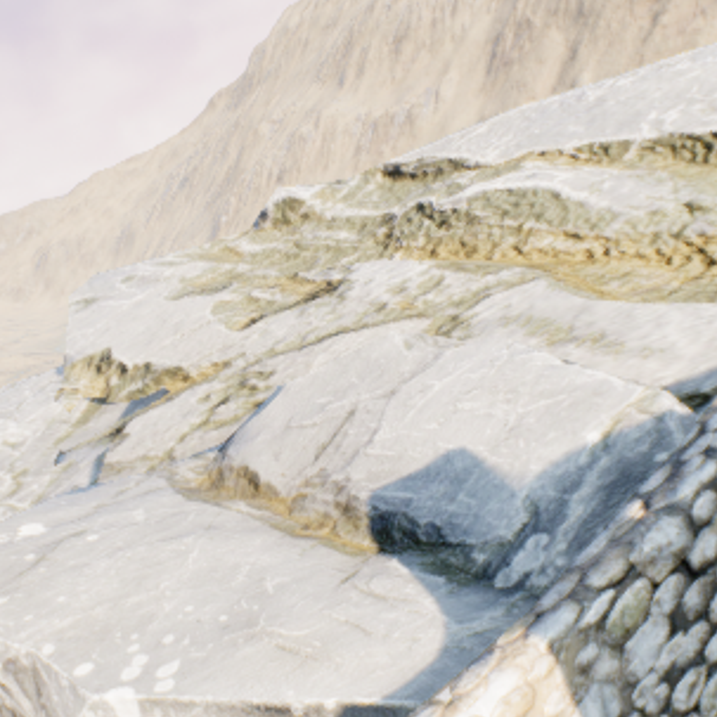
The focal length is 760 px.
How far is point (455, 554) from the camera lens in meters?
6.24

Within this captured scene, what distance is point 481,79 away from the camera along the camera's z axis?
61.2 metres

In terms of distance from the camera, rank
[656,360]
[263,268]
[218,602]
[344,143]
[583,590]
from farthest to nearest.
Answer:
[344,143], [263,268], [656,360], [218,602], [583,590]

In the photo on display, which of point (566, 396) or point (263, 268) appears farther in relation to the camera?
point (263, 268)

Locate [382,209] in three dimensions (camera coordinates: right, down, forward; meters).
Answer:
(0.37, -2.79, 14.08)

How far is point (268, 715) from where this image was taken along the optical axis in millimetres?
5244

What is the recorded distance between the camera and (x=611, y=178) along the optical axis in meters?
11.3

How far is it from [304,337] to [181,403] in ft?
7.16

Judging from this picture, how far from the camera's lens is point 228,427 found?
10.6 m

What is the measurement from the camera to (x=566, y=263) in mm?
11138

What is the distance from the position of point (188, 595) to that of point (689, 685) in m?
3.66

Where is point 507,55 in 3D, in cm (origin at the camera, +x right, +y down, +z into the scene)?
(1107, -2323, 5857)

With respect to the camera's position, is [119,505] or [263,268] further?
[263,268]

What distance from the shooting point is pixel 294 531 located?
704 cm

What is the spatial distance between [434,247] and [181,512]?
6.85 meters

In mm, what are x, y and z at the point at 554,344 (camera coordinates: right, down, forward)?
(2200, -184, 8987)

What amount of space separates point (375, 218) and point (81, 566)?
30.0ft

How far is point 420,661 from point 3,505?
8.28 metres

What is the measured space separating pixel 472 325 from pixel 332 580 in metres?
4.60

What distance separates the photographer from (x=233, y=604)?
6.08 meters

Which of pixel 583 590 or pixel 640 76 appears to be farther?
pixel 640 76

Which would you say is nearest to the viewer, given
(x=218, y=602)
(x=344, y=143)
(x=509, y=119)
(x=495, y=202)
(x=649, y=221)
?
(x=218, y=602)

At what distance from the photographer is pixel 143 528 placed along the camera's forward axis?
708cm
